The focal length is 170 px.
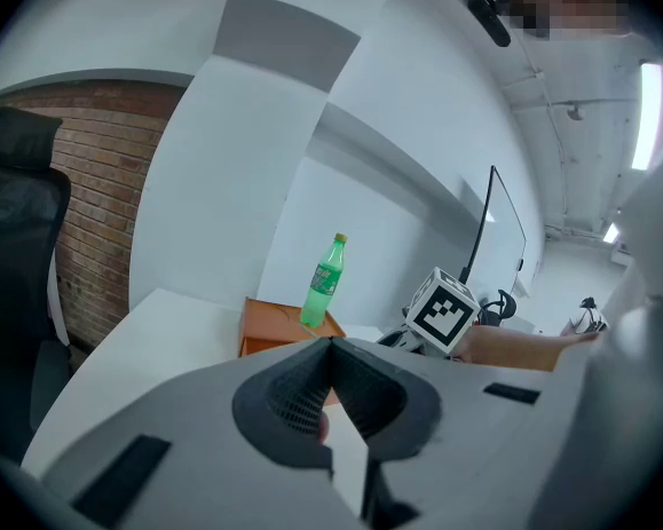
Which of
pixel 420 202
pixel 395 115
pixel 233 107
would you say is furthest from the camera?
pixel 420 202

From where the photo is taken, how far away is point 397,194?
0.769 m

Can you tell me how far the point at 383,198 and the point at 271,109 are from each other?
572 millimetres

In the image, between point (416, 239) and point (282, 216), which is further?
point (416, 239)

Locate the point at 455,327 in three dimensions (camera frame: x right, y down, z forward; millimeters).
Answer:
(137, 71, 165)

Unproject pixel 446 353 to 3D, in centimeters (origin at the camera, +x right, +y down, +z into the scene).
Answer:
(13.0, 10.2, 16.7)

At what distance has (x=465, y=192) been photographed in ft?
2.480

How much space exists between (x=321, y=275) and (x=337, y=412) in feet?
0.920

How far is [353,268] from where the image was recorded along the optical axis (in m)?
0.791

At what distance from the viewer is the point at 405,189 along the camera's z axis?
77.8 centimetres

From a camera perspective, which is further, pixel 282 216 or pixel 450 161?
pixel 450 161

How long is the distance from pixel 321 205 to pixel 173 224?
0.502m

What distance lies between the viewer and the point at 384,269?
2.834ft

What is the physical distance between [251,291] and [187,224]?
0.257 m

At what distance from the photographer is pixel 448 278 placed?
198mm

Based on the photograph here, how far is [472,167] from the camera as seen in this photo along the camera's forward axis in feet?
2.445

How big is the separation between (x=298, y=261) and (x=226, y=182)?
0.393m

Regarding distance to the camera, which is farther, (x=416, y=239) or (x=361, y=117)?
(x=416, y=239)

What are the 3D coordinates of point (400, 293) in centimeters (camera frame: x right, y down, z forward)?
(39.7, 16.8, 96.3)

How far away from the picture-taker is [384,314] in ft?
3.160

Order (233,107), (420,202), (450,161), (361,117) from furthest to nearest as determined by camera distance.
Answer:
1. (420,202)
2. (450,161)
3. (361,117)
4. (233,107)

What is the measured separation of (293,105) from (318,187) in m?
0.302

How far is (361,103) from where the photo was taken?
44.8 cm
